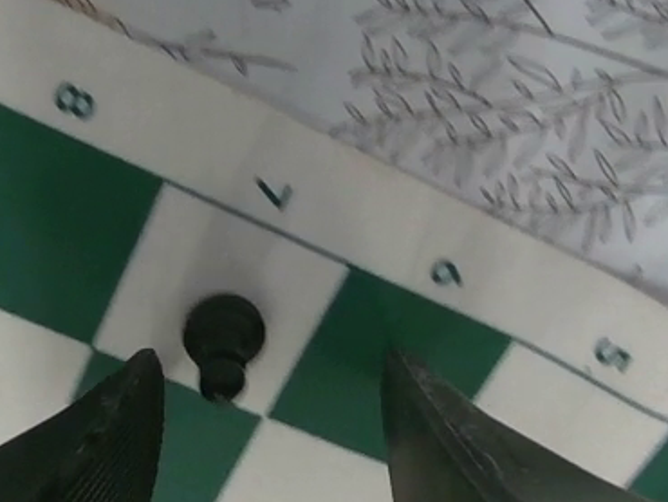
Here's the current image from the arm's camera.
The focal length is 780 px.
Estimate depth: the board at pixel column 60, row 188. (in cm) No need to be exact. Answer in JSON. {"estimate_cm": 14}
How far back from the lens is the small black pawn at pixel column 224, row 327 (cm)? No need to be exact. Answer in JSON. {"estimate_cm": 14}
